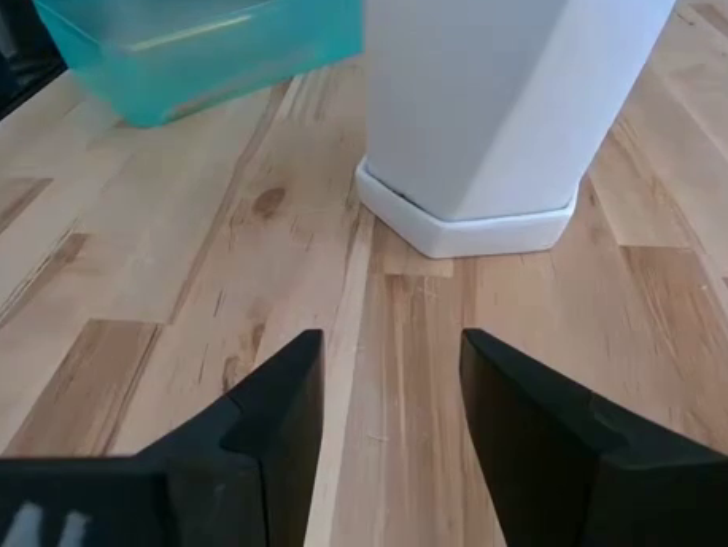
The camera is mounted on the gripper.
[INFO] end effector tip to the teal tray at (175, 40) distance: 0.342 m.
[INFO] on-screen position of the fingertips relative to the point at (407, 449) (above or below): Above.
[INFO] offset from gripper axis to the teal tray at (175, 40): Left 0.137 m / up 0.075 m.
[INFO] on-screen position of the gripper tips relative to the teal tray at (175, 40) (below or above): Below.
